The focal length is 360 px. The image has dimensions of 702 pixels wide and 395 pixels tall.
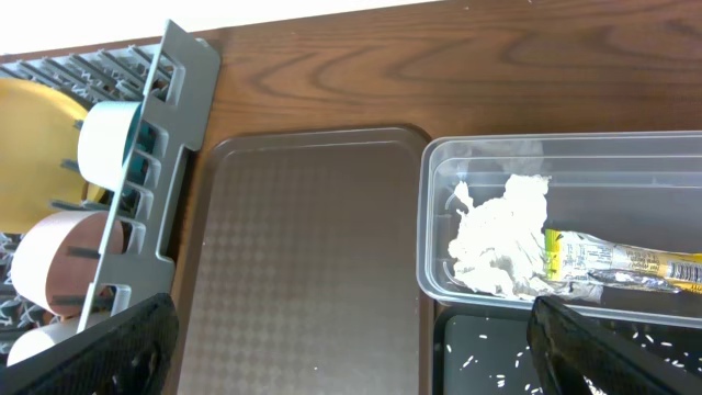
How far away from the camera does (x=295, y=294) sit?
396 mm

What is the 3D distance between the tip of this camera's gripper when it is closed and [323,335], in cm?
30.3

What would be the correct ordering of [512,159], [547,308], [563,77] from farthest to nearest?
[563,77] → [512,159] → [547,308]

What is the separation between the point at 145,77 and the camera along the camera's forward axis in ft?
1.686

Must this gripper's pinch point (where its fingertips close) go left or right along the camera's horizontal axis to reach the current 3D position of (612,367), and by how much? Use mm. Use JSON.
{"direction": "right", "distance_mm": 49}

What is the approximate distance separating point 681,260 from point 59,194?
66.6 centimetres

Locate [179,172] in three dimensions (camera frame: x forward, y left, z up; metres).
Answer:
(0.464, 0.220, 0.030)

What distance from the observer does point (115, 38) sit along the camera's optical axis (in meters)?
0.612

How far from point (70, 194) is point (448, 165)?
1.563 ft

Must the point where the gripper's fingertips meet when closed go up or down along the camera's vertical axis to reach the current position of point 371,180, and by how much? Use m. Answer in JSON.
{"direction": "up", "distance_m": 0.053}

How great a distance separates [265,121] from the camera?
1.573 ft

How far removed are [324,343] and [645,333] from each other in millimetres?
289

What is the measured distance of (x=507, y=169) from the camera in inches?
13.31

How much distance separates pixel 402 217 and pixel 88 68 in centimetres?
49.0

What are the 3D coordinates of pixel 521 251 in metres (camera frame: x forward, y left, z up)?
(0.330, -0.162, -0.052)

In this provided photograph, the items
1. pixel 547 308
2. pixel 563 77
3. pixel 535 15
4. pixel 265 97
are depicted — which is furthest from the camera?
pixel 265 97

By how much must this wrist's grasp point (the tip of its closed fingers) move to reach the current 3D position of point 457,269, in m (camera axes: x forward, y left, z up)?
(0.243, -0.105, -0.035)

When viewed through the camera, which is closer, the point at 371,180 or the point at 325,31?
the point at 371,180

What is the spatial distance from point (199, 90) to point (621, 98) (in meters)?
0.508

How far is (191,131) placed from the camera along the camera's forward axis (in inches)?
18.83

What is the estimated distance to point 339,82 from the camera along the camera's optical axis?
46.5cm

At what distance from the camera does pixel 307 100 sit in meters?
0.471

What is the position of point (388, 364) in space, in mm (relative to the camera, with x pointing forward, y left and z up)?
(349, -40, -166)

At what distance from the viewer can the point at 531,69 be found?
400 millimetres

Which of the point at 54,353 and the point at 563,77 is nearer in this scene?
the point at 54,353

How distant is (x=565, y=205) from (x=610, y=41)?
0.643ft
